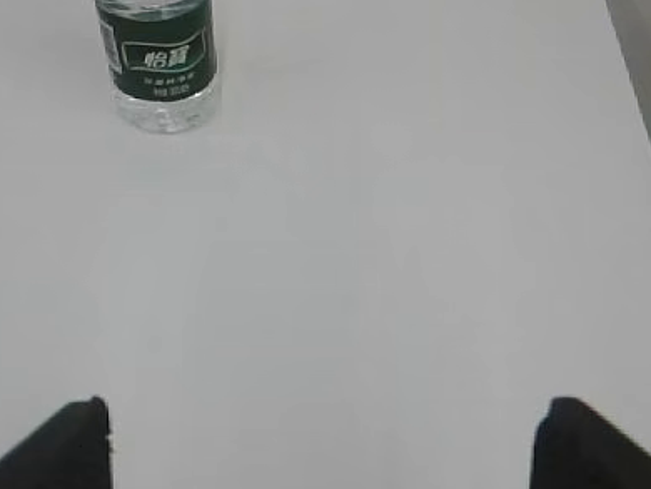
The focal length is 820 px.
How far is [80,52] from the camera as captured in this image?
518mm

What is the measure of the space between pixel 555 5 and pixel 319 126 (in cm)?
21.4

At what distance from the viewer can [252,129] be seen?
1.613ft

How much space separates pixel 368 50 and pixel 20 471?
0.479 meters

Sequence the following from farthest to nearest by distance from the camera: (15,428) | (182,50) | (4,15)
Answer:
(4,15)
(182,50)
(15,428)

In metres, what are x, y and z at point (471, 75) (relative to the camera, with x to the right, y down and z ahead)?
(0.095, -0.110, 0.537)

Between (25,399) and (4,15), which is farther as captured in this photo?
(4,15)

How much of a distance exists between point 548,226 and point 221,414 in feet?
0.700

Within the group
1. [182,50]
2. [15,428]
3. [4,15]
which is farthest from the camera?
[4,15]

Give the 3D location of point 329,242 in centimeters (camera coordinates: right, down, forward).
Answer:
(0.2, -0.1, 44.3)

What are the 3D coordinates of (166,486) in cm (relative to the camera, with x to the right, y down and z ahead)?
(-6.9, 10.5, 35.3)

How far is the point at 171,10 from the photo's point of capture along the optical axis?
41.9 centimetres

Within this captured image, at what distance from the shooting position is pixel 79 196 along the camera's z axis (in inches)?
17.67

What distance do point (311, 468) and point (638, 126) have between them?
0.311m

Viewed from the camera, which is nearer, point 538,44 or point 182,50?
point 182,50

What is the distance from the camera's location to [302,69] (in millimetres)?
528

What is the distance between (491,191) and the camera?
0.476 m

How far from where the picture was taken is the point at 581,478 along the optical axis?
0.327ft

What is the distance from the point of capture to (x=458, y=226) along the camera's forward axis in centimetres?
45.7

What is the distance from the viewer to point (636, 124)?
20.51 inches

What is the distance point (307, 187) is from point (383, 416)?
0.146 m

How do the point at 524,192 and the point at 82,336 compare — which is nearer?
the point at 82,336

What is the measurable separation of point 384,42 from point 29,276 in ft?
0.912
